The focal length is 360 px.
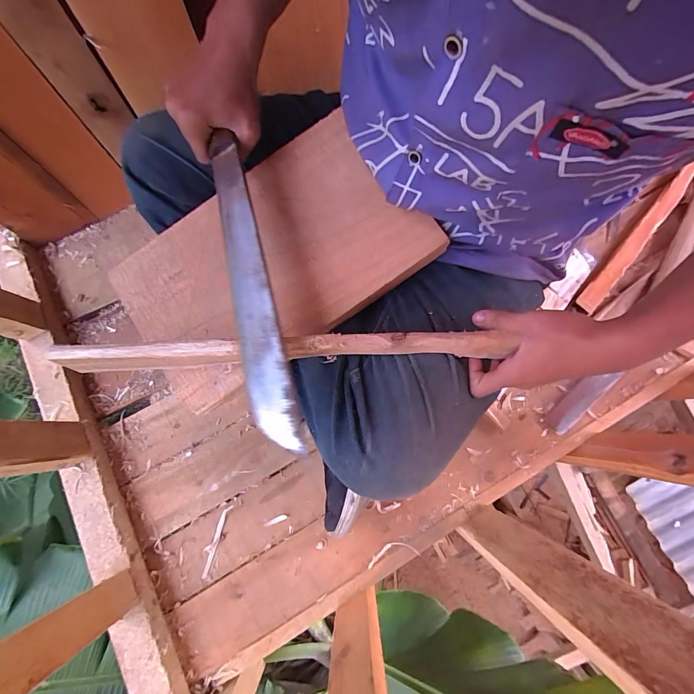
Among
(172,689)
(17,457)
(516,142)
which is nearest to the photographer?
(516,142)

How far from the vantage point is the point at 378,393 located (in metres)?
0.33

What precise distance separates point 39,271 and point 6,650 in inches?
20.50

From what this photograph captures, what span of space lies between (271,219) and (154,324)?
17.1 centimetres

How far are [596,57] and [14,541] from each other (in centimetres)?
125.7

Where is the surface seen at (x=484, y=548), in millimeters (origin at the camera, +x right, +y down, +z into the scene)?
(159, 233, 412)

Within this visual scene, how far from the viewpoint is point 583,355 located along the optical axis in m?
0.30

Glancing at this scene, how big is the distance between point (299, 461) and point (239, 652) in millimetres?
243

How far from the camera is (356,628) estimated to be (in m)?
0.40

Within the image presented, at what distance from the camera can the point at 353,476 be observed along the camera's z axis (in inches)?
13.01

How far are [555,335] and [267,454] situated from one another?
403 mm

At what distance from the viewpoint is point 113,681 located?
913 millimetres

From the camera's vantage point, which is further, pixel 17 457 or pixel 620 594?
pixel 17 457

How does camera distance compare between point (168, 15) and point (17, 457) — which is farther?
point (168, 15)

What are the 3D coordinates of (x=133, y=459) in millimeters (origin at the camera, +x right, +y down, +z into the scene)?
(-309, 163, 514)

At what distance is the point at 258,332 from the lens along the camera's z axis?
30.4 cm

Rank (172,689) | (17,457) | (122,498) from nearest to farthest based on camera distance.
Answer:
(17,457) < (172,689) < (122,498)

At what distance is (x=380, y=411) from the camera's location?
0.32 meters

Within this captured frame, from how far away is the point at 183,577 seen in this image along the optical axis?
479 millimetres

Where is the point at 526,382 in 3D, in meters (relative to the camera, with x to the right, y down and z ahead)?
(0.173, 0.034, 0.343)

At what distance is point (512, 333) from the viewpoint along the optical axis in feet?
1.07

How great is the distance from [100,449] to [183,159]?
405 mm

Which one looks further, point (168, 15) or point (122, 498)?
point (122, 498)
